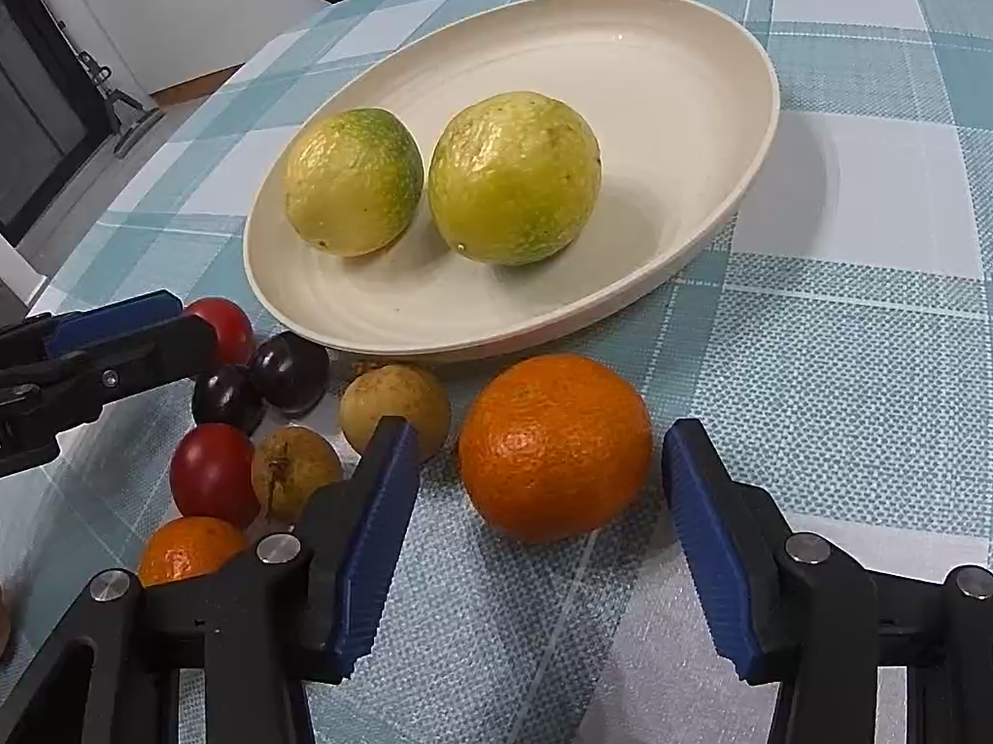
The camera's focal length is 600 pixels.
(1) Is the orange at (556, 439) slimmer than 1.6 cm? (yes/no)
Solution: no
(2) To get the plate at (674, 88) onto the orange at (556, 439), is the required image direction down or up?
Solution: down
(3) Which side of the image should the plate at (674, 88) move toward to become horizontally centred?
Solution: left
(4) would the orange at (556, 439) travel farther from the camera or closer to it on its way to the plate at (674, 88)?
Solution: farther
